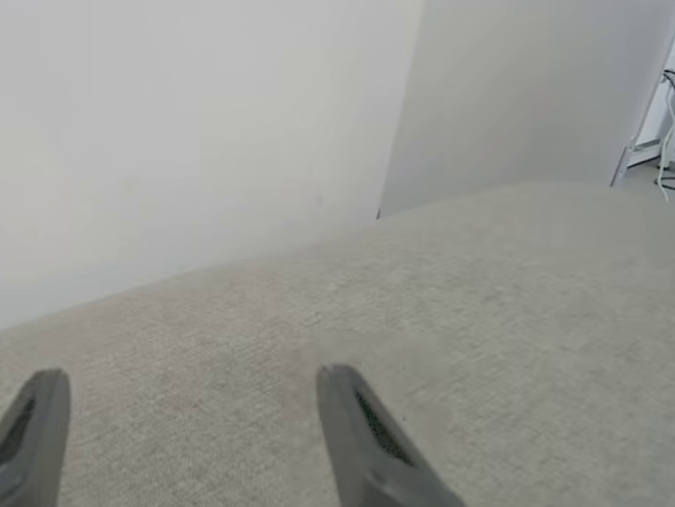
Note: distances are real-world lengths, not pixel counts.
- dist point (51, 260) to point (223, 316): 197 millimeters.
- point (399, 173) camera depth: 709 millimeters.
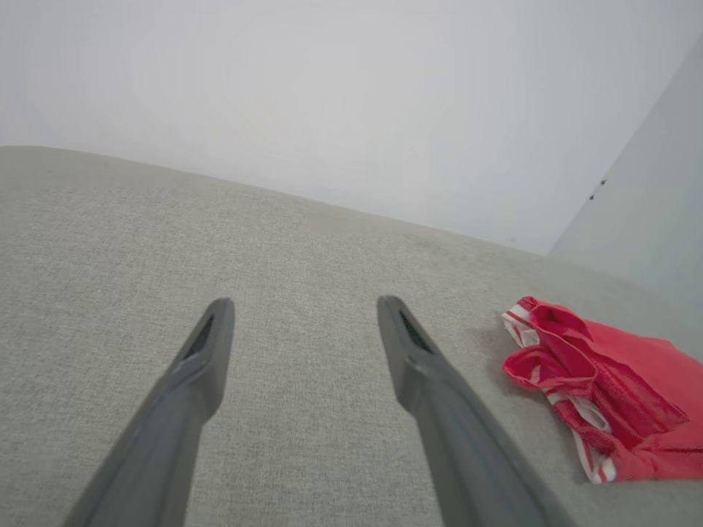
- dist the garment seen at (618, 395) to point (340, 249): 249 millimeters.
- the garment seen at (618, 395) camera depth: 256 millimeters.
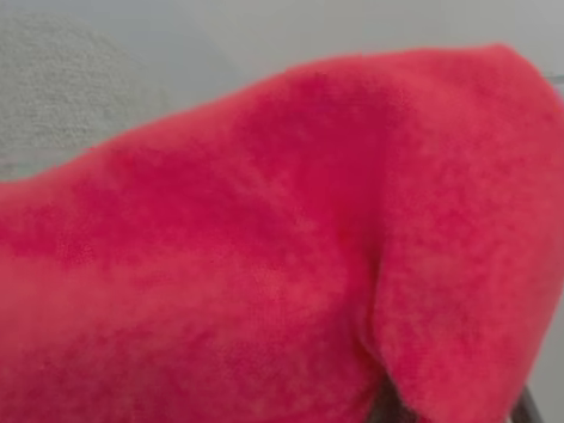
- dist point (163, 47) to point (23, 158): 348 millimeters.
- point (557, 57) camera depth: 870 millimeters.
